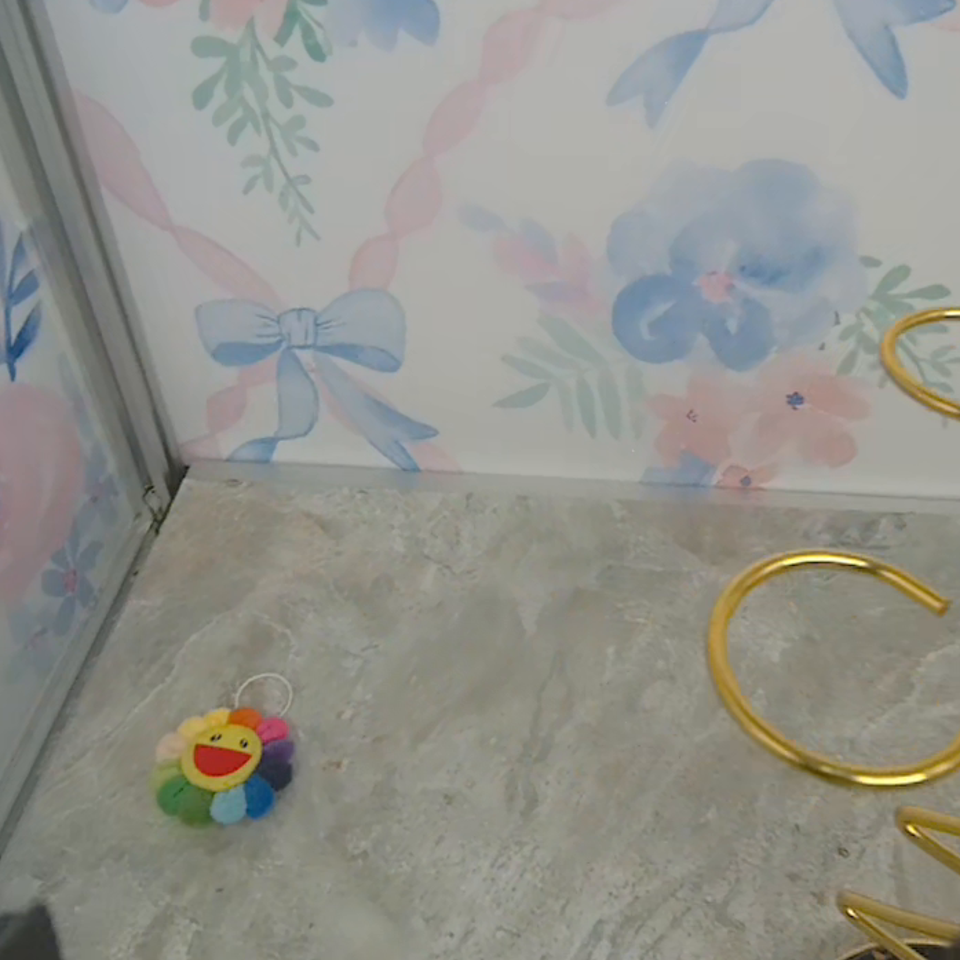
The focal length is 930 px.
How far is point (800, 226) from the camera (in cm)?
54.3
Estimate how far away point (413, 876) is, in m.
0.449
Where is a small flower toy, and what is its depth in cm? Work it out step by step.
Position in the image: (222, 762)
Edges: (155, 753), (293, 746)
Apparent size = sqrt((293 - 155)^2 + (753 - 746)^2) = 138 px
True size ≈ 7.0 cm
Depth = focal length * true size / apparent size = 930 * 7.0 / 138 = 47.2 cm
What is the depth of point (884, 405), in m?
0.610
